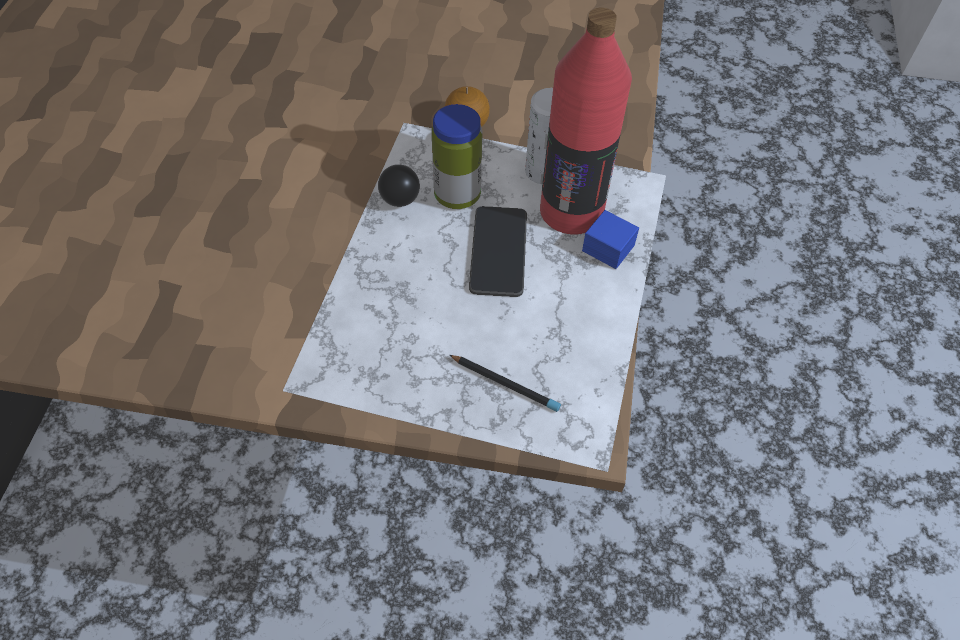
Okay, how far behind point (447,160) does point (168,87) sit in centimeters? Tell me briefly.
Roughly 20.9 cm farther from the camera.
Looking at this photo, what's the depth of the phone at (498,252) in centimeters? Answer in a sentence.
Its depth is about 111.4 cm.
How far is the pencil at (507,383) from me, looking through this camera in centimeters? Answer in a sentence.
The depth is 100.3 cm.
Need to know how much deeper point (871,227) is than the jar at (457,156). I need it in centimeters. Answer in a sentence.
Point (871,227) is 91.2 cm farther back.
Can you tell me whether the block at (610,239) or point (350,615) is closer to the camera? Answer in a sentence.
I'd say the block at (610,239).
From the camera's viewpoint, is point (592,111) closer in than point (443,189)? True or false?
true
distance point (346,233) and the jar at (457,156)
I need it in centimeters. Tell me briefly.
Looks like 18.7 cm.
